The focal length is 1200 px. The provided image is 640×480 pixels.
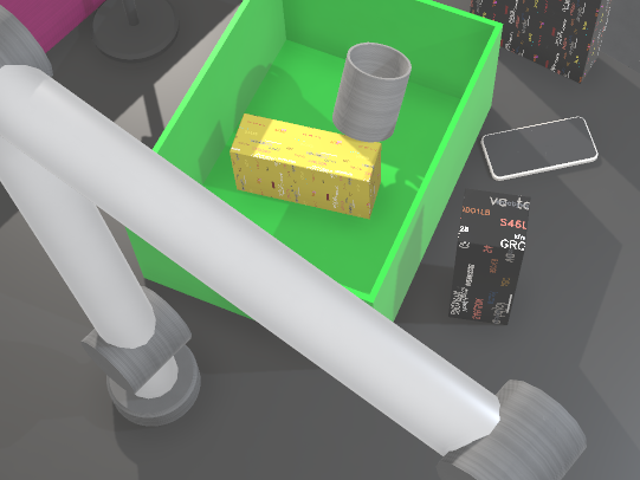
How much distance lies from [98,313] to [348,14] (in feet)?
1.803

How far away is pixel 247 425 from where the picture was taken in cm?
137.0

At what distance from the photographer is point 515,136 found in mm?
1533

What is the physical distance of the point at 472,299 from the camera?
53.98 inches

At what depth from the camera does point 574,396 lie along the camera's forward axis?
1.369 m

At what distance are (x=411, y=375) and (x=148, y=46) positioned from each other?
0.869m

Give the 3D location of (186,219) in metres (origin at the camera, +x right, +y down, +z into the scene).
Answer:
(-0.099, -0.015, 0.903)

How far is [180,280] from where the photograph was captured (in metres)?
1.424

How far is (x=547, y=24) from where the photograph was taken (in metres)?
1.521

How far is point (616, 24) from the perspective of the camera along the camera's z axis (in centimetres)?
260.3

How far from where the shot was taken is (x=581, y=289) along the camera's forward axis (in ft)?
4.704

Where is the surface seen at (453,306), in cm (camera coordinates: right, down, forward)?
(15.6, 7.8, 139.6)

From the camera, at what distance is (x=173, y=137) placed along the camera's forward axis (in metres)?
1.377

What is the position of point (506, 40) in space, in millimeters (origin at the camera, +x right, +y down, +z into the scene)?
(250, -267, 1595)

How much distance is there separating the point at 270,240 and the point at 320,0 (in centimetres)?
68.5
